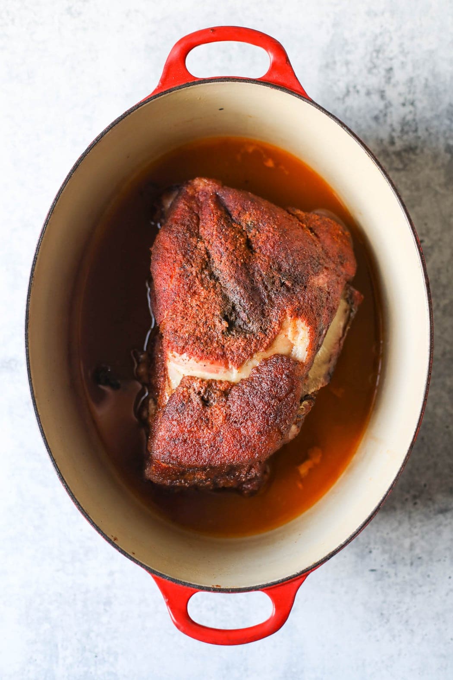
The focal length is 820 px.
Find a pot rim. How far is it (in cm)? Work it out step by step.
Pixel: (29, 300)
Edges: (229, 76), (229, 590)
Size in the image = 590 - 76 = 514 px
Real size ≈ 28.9 cm
Distance = focal length · real size / size in the image = 820 · 28.9 / 514 = 46.1 cm
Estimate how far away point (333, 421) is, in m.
0.536
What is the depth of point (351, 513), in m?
0.498
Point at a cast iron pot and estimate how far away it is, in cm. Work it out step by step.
Pixel: (401, 331)
Edges: (230, 26), (230, 640)
Size in the image = 640 - 26 = 614 px
Real size ≈ 36.9 cm
Distance = focal length · real size / size in the image = 820 · 36.9 / 614 = 49.3 cm
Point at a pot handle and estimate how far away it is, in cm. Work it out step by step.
Pixel: (229, 34)
Edges: (168, 57), (288, 60)
Size in the image = √((288 - 168)² + (60 - 57)²) = 120 px
Real size ≈ 6.8 cm
Distance = focal length · real size / size in the image = 820 · 6.8 / 120 = 46.5 cm
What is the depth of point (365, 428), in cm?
53.4
